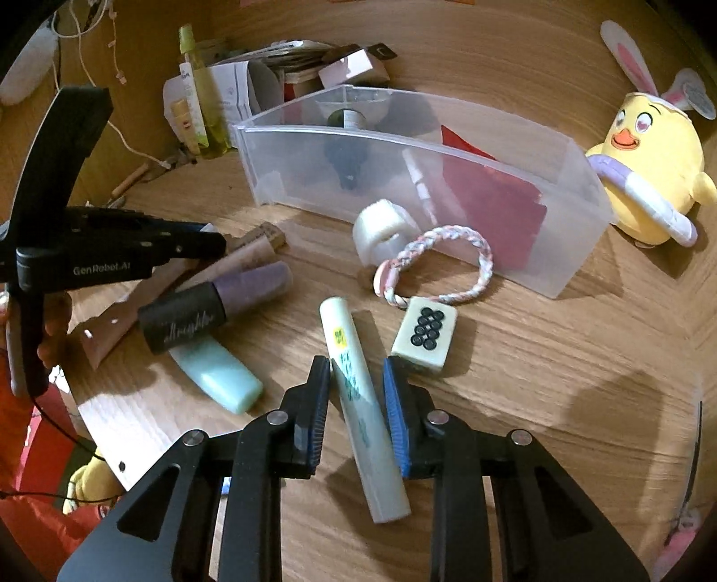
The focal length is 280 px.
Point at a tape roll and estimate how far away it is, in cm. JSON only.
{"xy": [384, 227], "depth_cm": 14.3}
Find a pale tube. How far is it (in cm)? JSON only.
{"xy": [382, 481], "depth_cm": 8.3}
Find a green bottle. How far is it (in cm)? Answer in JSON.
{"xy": [202, 96], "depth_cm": 25.7}
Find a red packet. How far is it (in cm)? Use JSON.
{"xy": [501, 205], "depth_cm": 12.6}
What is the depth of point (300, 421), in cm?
7.5
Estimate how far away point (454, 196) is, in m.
0.139
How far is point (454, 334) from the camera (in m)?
0.142
